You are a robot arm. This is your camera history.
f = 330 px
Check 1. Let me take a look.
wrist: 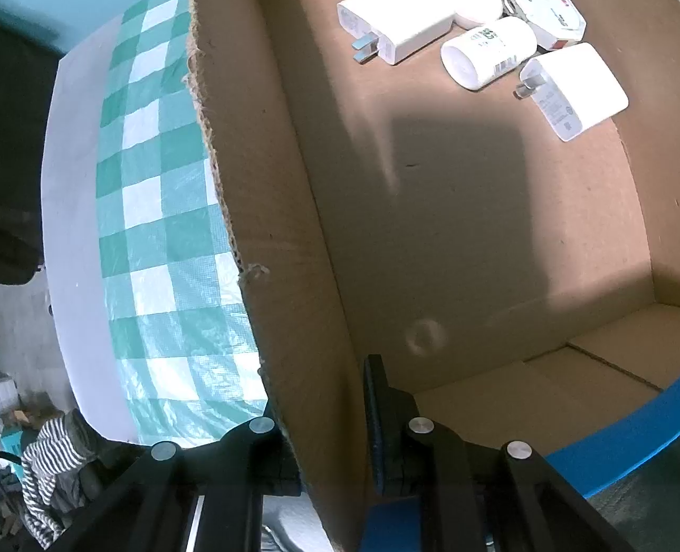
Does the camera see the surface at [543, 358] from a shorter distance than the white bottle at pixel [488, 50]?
no

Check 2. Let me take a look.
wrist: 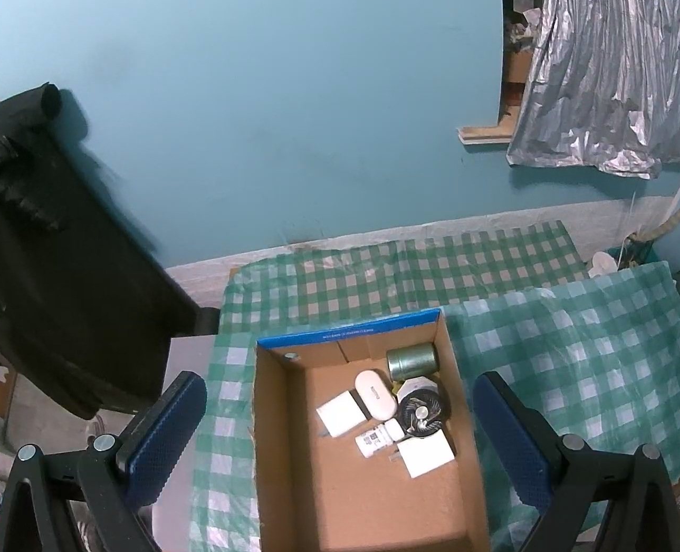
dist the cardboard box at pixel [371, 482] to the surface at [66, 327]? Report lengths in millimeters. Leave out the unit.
762

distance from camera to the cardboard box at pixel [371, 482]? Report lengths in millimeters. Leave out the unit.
349

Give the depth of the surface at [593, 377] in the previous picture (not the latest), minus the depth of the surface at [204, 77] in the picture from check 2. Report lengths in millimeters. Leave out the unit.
-424

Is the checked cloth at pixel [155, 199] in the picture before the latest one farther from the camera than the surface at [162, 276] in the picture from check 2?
no

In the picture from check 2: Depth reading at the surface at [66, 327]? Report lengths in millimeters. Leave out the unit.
576

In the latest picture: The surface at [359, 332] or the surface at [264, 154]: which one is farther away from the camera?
surface at [264, 154]

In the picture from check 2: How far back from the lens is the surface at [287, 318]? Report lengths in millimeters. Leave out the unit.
921

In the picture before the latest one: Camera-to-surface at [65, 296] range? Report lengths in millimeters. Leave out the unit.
197

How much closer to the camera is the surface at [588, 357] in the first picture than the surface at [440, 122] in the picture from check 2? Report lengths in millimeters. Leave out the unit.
528

